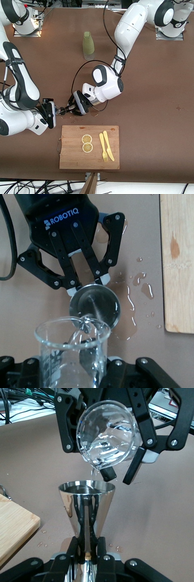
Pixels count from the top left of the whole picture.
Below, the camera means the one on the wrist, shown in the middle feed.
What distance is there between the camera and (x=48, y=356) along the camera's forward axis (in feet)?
0.330

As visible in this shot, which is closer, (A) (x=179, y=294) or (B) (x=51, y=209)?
(B) (x=51, y=209)

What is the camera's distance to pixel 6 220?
0.155 m

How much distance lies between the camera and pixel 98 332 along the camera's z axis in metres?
0.149

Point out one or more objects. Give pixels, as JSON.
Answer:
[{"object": "small clear glass cup", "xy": [73, 351]}]

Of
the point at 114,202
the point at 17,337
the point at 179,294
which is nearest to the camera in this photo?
the point at 179,294

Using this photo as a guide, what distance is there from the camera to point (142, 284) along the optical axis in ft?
0.851

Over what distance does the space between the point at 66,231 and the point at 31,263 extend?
5.4 centimetres

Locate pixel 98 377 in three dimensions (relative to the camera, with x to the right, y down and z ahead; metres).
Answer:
(0.001, 0.051, 0.092)

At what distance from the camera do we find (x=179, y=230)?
23.7 centimetres

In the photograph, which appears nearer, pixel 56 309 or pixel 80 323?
pixel 80 323

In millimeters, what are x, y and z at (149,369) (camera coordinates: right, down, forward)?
(32, 48, 96)

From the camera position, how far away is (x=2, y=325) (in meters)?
0.369

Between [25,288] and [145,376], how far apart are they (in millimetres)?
339

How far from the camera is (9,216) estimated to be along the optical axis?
0.507 ft

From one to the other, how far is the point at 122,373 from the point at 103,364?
1.3cm

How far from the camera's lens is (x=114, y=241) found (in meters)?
0.178

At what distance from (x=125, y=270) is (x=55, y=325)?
0.556 feet
